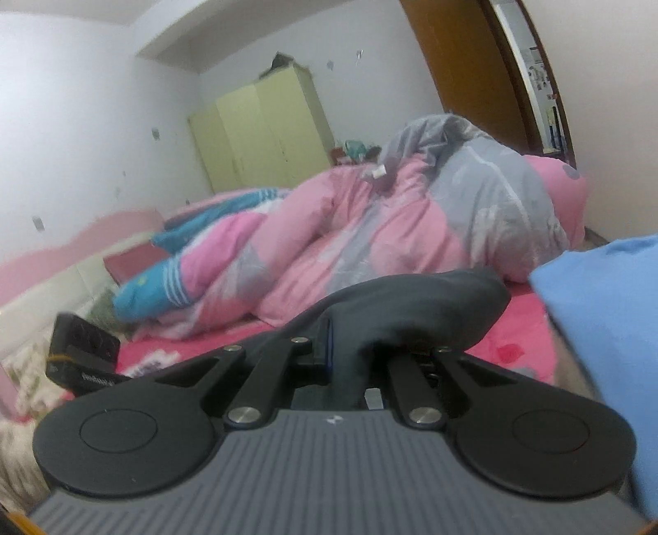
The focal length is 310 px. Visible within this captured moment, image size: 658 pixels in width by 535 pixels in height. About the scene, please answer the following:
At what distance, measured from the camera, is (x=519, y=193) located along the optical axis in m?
0.51

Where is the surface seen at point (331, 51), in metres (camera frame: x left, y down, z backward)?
(0.036, -1.711, -2.163)

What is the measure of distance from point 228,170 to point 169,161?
492mm

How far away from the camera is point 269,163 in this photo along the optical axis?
88.06 inches

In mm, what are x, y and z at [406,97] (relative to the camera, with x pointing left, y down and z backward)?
(-561, -1261, -2168)

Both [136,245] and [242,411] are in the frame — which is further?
[136,245]

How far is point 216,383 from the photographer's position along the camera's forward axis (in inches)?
2.62

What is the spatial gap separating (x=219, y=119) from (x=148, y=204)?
0.92 m

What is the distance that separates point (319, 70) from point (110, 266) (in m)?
2.13

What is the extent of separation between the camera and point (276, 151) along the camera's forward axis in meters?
2.20

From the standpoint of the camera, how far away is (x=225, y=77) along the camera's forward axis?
7.744ft

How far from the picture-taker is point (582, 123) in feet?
3.75

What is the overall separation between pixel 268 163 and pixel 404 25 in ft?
5.24

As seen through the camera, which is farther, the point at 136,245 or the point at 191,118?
the point at 191,118

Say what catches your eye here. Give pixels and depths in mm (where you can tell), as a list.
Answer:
- brown door (473, 74): 1858 mm
- yellow wardrobe (262, 132): 2163 mm
- blue cloth (604, 329)

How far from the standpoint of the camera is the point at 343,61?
7.154 feet

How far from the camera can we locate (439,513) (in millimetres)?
32

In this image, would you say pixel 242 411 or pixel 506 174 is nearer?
pixel 242 411
